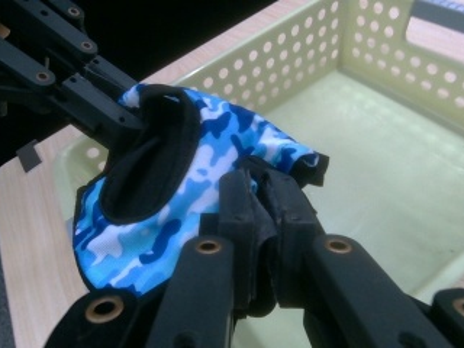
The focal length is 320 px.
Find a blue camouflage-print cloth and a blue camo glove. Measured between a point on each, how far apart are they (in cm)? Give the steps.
Blue camouflage-print cloth: at (128, 253), depth: about 9.6 cm
Blue camo glove: at (144, 202), depth: about 10.1 cm
Difference in the image plane: about 1.5 cm
Depth difference = 10.1 - 9.6 = 0.5 cm
Straight-line distance = sqrt(difference in the image plane^2 + depth difference^2) = sqrt(1.5^2 + 0.5^2) = 1.6 cm
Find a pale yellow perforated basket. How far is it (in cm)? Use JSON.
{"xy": [418, 122], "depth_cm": 26.5}
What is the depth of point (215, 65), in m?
0.248
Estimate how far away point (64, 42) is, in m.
0.150
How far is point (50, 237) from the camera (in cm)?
28.7
